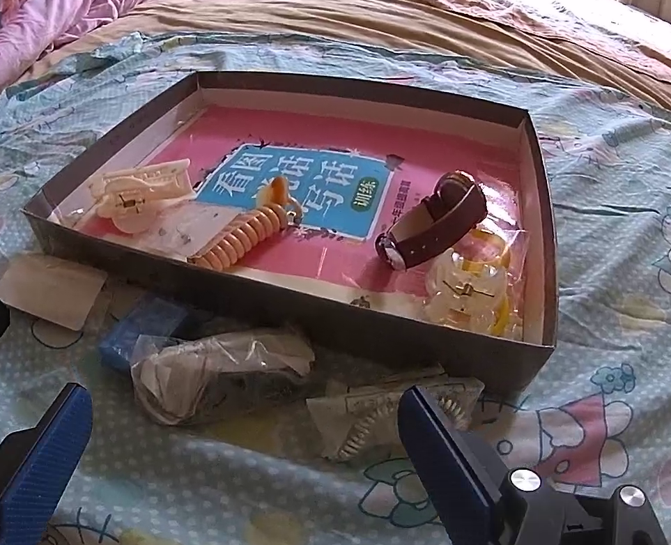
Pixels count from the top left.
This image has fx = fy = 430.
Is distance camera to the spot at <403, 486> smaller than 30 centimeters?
yes
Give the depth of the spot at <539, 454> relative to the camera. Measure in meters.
0.159 meters
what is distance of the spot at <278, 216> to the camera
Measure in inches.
9.6 inches
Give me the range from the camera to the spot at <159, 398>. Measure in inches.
6.1 inches
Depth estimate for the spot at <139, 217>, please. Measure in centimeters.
24.8 centimeters
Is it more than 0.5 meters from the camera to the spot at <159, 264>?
no
